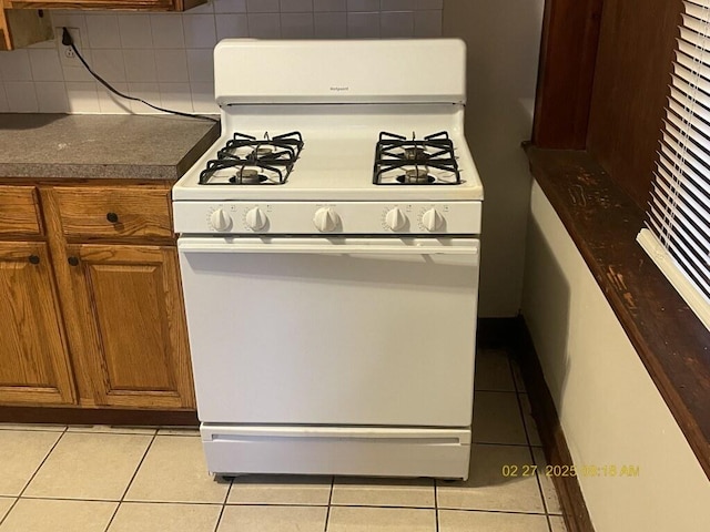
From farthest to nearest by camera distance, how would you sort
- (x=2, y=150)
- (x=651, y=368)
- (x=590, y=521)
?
1. (x=2, y=150)
2. (x=590, y=521)
3. (x=651, y=368)

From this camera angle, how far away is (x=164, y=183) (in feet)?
6.21

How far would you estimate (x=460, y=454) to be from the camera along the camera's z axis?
1.95 meters

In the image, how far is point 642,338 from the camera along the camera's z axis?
127 cm

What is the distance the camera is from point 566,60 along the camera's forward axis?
2162mm

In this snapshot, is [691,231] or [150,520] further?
[150,520]

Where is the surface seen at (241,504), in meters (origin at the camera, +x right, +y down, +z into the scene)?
(-0.31, 0.64, 1.98)

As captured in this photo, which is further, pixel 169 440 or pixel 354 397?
pixel 169 440

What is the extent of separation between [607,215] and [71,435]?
1.69 meters

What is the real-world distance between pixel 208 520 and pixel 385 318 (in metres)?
0.72

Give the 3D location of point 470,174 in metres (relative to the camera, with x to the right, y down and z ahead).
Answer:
(0.28, -0.22, 1.76)

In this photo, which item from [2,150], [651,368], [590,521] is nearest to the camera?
[651,368]

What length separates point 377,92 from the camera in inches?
81.8

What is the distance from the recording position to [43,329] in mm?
2100

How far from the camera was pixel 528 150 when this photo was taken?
2.31 meters

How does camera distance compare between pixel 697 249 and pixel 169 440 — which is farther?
pixel 169 440

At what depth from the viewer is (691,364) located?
1180mm

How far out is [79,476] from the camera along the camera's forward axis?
2096 mm

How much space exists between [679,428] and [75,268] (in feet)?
5.07

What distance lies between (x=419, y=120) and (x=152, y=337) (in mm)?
984

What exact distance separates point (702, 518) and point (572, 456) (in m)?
0.81

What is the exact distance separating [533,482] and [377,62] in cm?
125

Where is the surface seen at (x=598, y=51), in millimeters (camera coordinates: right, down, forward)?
(707, -623, 2133)
